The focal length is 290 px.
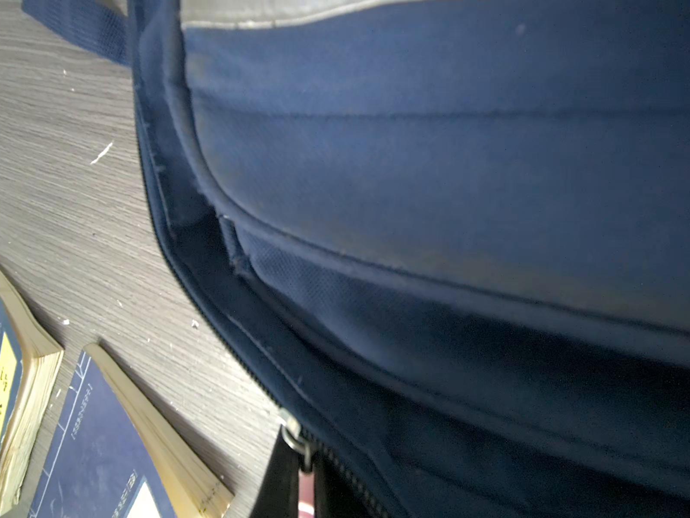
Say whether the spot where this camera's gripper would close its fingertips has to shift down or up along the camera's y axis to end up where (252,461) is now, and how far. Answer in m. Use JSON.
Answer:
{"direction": "down", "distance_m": 0.051}

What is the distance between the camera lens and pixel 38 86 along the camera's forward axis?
17.5cm

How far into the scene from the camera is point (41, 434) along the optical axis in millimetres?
210

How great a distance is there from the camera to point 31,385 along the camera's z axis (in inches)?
7.18

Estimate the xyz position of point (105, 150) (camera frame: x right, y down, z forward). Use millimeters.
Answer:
(-147, -62, 162)

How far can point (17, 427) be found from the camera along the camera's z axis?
19.2 centimetres

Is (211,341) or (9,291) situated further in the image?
(9,291)

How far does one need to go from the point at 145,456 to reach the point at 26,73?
251mm

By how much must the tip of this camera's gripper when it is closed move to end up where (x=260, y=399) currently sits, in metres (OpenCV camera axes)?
(-0.034, 0.017, 0.052)

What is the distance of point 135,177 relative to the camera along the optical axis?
15.7cm

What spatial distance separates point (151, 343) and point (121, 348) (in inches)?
1.16

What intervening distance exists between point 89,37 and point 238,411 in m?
0.219

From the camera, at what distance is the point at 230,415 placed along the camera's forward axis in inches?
6.01

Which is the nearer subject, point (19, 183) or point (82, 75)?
point (82, 75)

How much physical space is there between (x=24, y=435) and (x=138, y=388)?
0.133 m

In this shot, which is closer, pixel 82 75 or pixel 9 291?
pixel 82 75

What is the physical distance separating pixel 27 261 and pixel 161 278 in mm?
143

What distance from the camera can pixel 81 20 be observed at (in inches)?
6.01

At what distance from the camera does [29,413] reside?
19.4cm

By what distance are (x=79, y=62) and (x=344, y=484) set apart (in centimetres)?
24.8

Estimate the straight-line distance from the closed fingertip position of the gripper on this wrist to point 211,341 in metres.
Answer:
0.086

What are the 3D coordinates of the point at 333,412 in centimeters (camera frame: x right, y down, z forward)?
(-0.4, 4.4, 8.9)

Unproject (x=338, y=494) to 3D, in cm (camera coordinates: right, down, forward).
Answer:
(-0.2, 4.8, 6.3)

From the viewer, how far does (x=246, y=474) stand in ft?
0.504
